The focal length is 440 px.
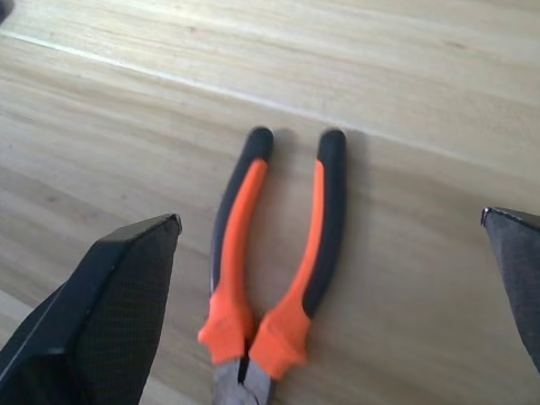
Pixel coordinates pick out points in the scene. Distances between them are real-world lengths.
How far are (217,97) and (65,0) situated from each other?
0.469 feet

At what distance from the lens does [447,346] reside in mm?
163

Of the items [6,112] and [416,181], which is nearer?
[416,181]

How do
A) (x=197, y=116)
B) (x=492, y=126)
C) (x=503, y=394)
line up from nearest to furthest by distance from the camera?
(x=503, y=394)
(x=492, y=126)
(x=197, y=116)

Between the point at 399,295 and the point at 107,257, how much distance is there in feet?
0.420

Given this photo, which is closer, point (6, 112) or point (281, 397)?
point (281, 397)

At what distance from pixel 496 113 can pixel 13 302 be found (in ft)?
0.801

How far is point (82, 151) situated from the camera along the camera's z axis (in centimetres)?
24.1

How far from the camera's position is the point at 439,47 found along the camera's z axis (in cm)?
20.7

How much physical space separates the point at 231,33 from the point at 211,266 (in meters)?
0.134

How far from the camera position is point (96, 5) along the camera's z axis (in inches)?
10.95

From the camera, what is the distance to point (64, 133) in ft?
0.816

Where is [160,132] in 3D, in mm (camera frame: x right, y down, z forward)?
(-57, -36, 232)

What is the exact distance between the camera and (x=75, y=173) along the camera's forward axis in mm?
237

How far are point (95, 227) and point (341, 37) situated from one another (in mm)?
157

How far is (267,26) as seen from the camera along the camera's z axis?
238 mm

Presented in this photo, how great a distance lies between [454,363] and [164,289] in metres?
0.119

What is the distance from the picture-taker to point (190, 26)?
252mm

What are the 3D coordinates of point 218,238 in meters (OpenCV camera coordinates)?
(-0.021, 0.015, 0.187)

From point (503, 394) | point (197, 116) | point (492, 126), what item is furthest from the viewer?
point (197, 116)

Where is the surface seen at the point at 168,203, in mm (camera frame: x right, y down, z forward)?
(-49, 0, 216)

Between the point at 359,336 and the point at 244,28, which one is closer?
the point at 359,336

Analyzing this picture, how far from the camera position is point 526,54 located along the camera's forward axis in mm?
195
